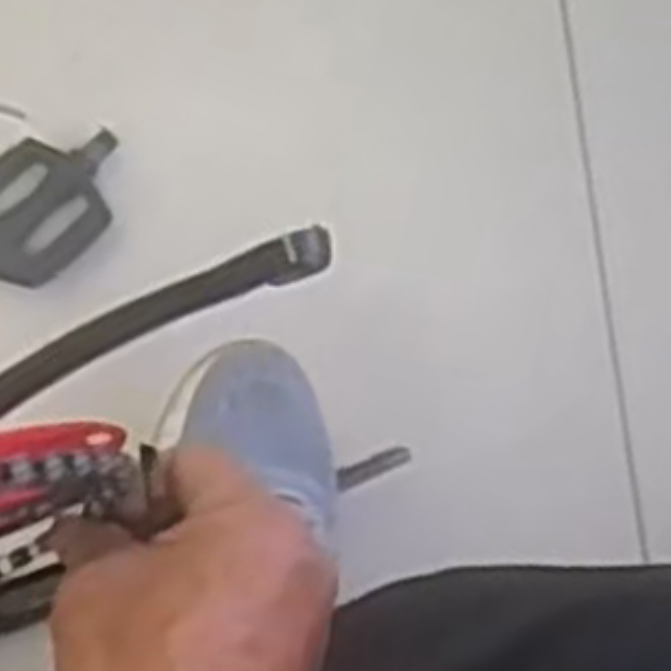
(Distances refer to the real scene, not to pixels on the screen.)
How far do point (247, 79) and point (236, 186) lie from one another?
8.3cm

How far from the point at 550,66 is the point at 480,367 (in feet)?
0.691

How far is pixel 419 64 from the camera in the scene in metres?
1.041

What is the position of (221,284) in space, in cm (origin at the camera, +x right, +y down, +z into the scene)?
(-3.1, -1.4, 43.9)

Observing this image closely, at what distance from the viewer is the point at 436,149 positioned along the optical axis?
100.5cm

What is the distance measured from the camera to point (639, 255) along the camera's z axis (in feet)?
3.281

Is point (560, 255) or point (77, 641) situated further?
point (560, 255)

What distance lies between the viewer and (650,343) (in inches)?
38.63

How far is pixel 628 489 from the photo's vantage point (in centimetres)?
92.7

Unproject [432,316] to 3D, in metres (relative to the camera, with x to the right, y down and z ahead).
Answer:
(0.058, -0.011, 0.952)

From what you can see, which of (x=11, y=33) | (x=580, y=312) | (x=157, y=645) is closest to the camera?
(x=157, y=645)

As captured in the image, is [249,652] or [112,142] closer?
[249,652]

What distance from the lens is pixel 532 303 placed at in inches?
37.28

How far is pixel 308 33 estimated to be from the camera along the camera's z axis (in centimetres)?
106.5

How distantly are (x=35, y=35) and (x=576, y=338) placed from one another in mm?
418

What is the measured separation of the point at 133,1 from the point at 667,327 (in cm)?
41.5

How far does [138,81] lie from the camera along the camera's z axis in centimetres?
106.8

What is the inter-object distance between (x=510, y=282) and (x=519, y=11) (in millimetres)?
200

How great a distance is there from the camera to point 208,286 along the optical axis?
442 millimetres

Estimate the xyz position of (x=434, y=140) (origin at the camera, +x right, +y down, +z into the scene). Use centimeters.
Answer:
(6.3, -12.2, 100.8)

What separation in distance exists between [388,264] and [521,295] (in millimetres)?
83

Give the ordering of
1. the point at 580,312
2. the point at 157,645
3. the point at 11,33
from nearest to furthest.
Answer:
the point at 157,645
the point at 580,312
the point at 11,33
